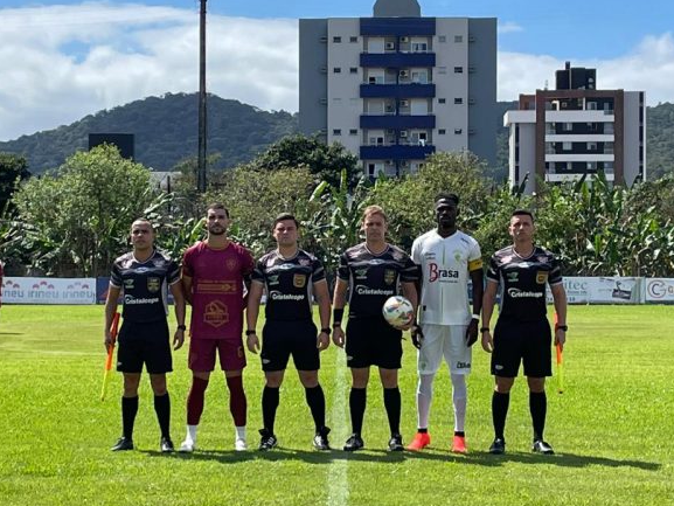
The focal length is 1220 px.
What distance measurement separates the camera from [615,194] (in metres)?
61.9

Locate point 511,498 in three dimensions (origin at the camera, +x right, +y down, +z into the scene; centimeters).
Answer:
(119, 168, 835)

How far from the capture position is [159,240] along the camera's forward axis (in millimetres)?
58835

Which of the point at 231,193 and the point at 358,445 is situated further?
the point at 231,193

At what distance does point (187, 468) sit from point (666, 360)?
13.7 meters

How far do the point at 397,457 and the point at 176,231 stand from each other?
2001 inches

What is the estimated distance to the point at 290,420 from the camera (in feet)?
41.8

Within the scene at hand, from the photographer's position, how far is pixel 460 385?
424 inches

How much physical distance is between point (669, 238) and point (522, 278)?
51250 mm

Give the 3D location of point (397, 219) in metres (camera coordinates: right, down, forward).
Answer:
(3.06, -1.71, 61.69)

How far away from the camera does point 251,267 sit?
420 inches

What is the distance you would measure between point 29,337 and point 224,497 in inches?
794

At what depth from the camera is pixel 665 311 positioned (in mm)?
43951

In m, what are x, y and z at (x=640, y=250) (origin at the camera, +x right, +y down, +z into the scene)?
(14.71, -0.11, 59.45)

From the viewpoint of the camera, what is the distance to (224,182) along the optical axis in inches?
2762

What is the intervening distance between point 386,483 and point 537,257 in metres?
2.70

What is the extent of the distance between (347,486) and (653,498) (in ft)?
6.98

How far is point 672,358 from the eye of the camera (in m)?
22.0

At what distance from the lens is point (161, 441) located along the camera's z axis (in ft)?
35.1

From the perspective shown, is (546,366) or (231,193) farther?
(231,193)

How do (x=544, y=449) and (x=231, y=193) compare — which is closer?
(x=544, y=449)
